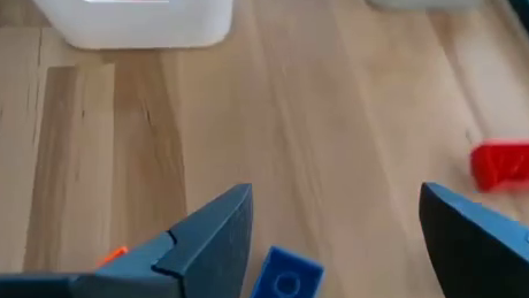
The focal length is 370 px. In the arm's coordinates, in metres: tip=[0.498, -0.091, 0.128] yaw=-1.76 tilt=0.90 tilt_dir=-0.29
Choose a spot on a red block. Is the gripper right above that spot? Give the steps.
Red block: at (522, 166)
Where the gripper would land: (298, 269)
Offset right in the picture ≈ 0.155 m
Offset up in the picture ≈ 0.072 m
Picture right, in the arm's axes = (cos(yaw), sin(yaw)) = (cos(-1.76), sin(-1.76)) = (-0.188, -0.982)
Picture up, in the arm's axes = (-sin(yaw), cos(yaw)) = (0.982, -0.188)
Move = offset right × picture right + offset up × picture up = 0.155 × (-0.188, -0.982) + 0.072 × (0.982, -0.188) = (0.042, -0.166) m
Target = tip + move = (0.498, -0.091) + (0.042, -0.166) = (0.540, -0.257) m
Distance to move = √(0.042² + (-0.166)²) = 0.171 m
Lined up (within 0.02 m)? 0.171 ≥ 0.02, so no
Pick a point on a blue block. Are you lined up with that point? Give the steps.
Blue block: at (274, 295)
Where the gripper would land: (298, 269)
Offset right in the picture ≈ -0.012 m
Offset up in the picture ≈ -0.012 m
Picture right, in the arm's axes = (cos(yaw), sin(yaw)) = (cos(-1.76), sin(-1.76)) = (-0.188, -0.982)
Picture up, in the arm's axes = (-sin(yaw), cos(yaw)) = (0.982, -0.188)
Move = offset right × picture right + offset up × picture up = -0.012 × (-0.188, -0.982) + (-0.012) × (0.982, -0.188) = (-0.010, 0.014) m
Target = tip + move = (0.498, -0.091) + (-0.010, 0.014) = (0.488, -0.077) m
Distance to move = √((-0.010)² + 0.014²) = 0.017 m
Lined up (within 0.02 m)? 0.017 < 0.02, so yes
